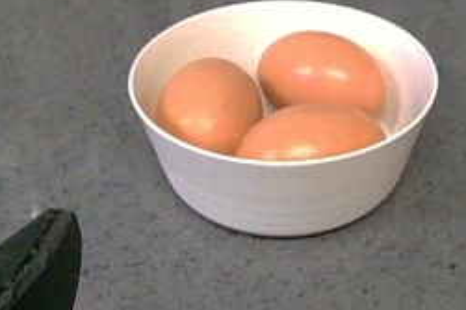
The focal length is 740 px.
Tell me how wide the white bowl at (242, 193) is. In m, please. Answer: About 0.108 m.
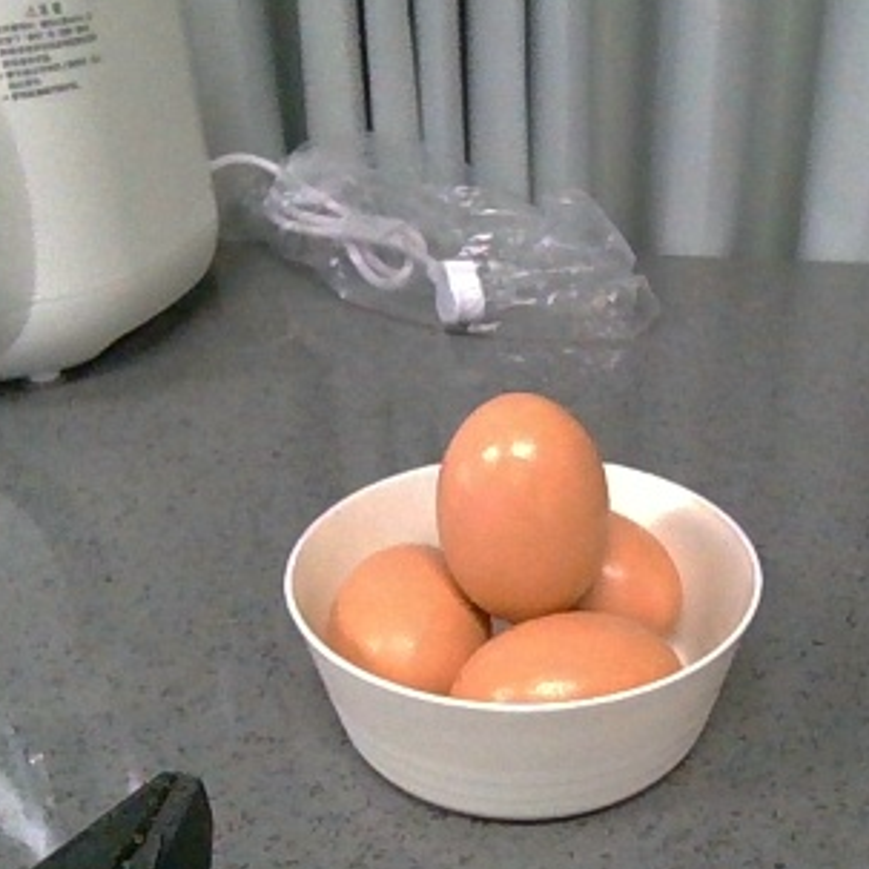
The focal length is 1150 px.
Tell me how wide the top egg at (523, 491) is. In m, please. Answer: About 0.041 m.
